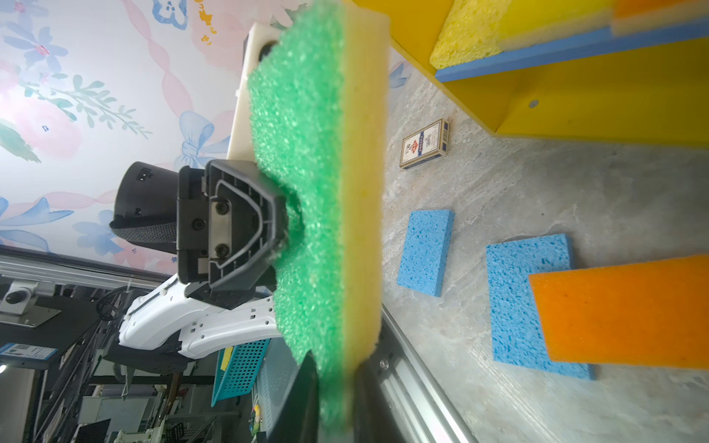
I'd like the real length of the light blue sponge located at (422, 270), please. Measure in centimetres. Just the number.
12
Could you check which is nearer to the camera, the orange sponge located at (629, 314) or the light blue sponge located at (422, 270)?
orange sponge
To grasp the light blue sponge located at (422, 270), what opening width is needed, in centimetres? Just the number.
7
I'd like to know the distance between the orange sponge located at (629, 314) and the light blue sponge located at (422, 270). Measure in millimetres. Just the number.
208
